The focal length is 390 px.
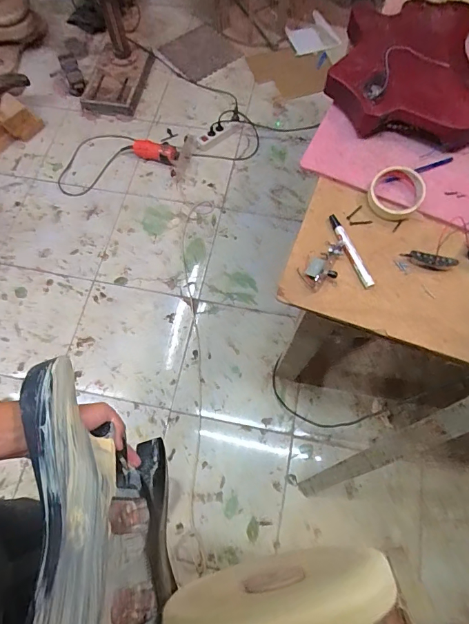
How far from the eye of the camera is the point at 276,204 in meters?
1.539

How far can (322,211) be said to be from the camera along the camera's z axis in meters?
0.677

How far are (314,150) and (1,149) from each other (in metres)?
1.478

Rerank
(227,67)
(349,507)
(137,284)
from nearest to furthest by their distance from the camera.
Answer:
(349,507) → (137,284) → (227,67)

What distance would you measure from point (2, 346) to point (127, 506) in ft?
3.606

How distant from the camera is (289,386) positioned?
1.269 meters

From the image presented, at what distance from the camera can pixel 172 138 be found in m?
1.670

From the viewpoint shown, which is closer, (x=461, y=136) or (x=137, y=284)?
(x=461, y=136)

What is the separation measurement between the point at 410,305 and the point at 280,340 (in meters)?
0.743

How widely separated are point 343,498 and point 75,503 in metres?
0.960

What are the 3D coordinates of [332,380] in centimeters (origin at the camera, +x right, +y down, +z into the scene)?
(32.6, 22.7, 128.1)

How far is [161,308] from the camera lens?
4.561 ft

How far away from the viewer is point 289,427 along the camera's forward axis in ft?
4.009

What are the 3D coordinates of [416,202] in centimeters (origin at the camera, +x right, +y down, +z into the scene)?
(31.1, -18.6, 65.9)

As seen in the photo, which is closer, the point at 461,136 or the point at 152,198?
the point at 461,136

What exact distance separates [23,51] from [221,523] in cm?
215.1

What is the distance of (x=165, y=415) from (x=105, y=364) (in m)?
0.278

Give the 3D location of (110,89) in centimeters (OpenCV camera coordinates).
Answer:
(-55.0, -99.0, 171.6)

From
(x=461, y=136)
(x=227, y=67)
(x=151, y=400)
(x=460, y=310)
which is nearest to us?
(x=460, y=310)

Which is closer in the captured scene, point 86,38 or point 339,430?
point 339,430

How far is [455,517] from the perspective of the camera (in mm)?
1116

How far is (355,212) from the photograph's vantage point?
0.678 metres

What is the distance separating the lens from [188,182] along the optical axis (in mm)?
1544
